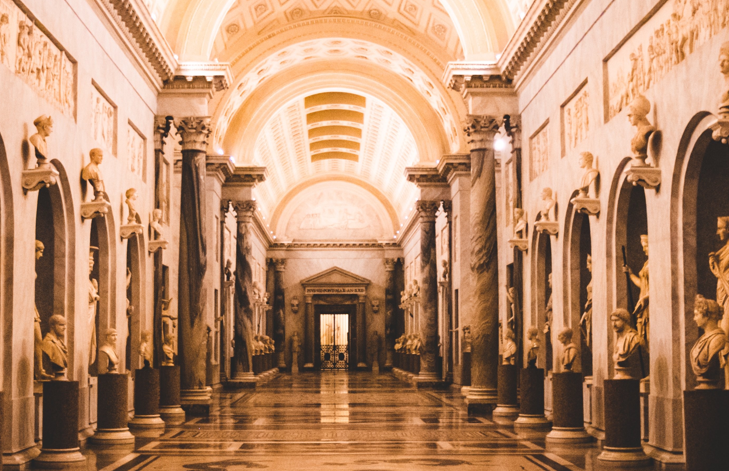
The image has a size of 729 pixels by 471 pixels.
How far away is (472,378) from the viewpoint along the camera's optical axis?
2119 centimetres

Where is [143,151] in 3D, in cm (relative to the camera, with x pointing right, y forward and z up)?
(-461, 2061, 175)

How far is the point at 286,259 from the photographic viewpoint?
52856mm

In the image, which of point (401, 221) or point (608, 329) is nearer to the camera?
point (608, 329)

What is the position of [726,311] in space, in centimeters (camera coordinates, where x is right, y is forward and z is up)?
(368, 1018, -78)

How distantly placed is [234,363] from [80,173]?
64.6ft

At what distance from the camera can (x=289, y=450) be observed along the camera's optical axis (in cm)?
1370

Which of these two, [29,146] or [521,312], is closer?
[29,146]

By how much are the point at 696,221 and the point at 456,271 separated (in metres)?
17.3

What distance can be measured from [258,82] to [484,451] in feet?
62.8

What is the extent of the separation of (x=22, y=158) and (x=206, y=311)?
10.2m

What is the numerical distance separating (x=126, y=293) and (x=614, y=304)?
9.04 meters

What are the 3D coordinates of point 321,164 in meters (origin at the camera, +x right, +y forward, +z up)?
(-2.22, 50.37, 3.61)

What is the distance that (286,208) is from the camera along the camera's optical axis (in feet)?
173

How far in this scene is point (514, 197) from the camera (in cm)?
2133

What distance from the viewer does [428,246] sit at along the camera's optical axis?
35202 millimetres

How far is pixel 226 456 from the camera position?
1311 cm

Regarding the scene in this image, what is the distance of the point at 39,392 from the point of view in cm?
1297

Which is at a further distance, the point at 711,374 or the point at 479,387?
the point at 479,387

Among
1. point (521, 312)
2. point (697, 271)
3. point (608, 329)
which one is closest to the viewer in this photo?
point (697, 271)

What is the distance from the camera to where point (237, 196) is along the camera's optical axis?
112ft

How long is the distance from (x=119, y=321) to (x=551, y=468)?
8999mm

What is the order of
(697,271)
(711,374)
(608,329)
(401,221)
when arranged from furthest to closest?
(401,221) > (608,329) > (697,271) > (711,374)
